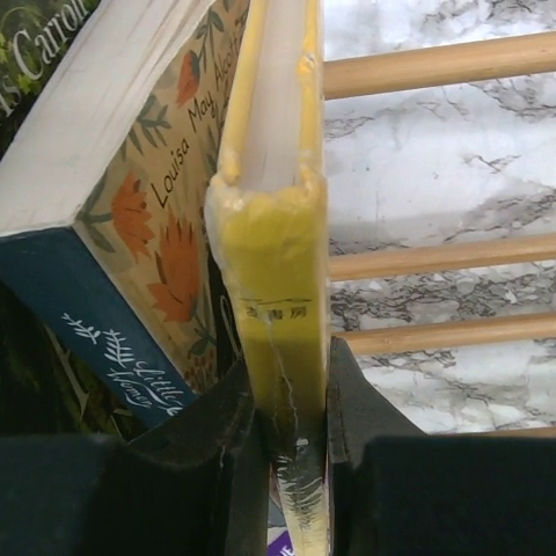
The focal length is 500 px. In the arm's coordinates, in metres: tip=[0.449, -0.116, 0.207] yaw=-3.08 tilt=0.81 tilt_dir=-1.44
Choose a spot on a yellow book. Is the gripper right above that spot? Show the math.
Yellow book: pixel (268, 190)
Spot straight below the gripper: (333, 294)
Error right in the picture ≈ 0.005 m, after correcting for the viewing angle (in raw pixels, the point is left of the landing spot)
Error up in the picture ≈ 0.036 m
Picture right, in the arm's axes = (cos(yaw), sin(yaw)) = (cos(-3.08), sin(-3.08)) = (-0.998, -0.062)
Picture up, in the arm's axes = (-sin(yaw), cos(yaw)) = (0.062, -0.998)
Move = error right × picture right + error up × picture up = 0.005 × (-0.998, -0.062) + 0.036 × (0.062, -0.998) = (-0.003, -0.036) m
Goal = tip + move = (0.449, -0.116) + (-0.003, -0.036) = (0.446, -0.152) m
Distance to move = √((-0.003)² + (-0.036)²) = 0.036 m
Lined up (within 0.02 m)? 0.036 ≥ 0.02, so no
